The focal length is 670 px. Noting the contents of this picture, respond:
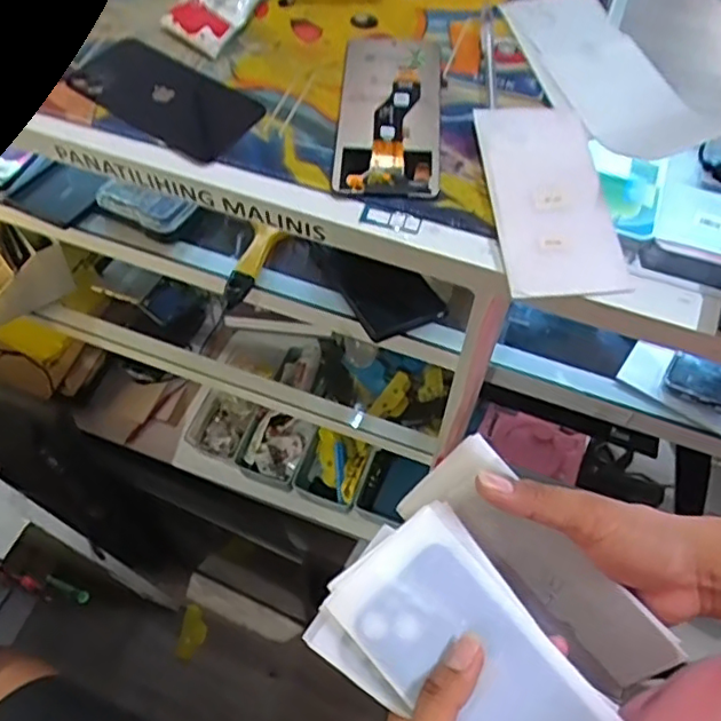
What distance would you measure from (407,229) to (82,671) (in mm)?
1102

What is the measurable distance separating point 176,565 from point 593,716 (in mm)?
1062

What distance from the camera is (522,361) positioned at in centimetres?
59.2

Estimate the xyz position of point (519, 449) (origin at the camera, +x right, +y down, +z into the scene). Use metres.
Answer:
(0.264, 0.148, 1.110)

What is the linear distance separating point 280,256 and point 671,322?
355 mm

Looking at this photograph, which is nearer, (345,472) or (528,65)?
(528,65)

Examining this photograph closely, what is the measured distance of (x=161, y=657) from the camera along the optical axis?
122.9 centimetres

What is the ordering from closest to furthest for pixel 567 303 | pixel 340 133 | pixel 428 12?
pixel 567 303 → pixel 340 133 → pixel 428 12

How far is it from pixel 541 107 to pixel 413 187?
108 mm

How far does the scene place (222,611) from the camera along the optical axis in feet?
4.168

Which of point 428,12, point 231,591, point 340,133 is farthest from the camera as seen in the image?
point 231,591

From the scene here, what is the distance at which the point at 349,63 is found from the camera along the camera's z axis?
1.561ft

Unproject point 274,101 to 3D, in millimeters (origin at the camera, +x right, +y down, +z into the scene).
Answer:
(-60, -180, 463)

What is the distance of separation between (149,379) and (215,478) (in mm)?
210

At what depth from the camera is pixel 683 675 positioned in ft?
1.198

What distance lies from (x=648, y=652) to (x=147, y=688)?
42.11 inches

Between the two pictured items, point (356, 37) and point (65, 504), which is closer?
point (356, 37)

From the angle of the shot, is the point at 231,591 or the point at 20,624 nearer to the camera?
the point at 20,624

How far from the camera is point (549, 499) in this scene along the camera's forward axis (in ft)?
1.193

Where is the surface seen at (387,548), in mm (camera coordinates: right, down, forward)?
(15, 106, 374)

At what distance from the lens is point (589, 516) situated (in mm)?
361

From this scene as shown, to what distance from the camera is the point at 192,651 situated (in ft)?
4.094

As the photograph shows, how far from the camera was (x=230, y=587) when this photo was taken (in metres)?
1.288
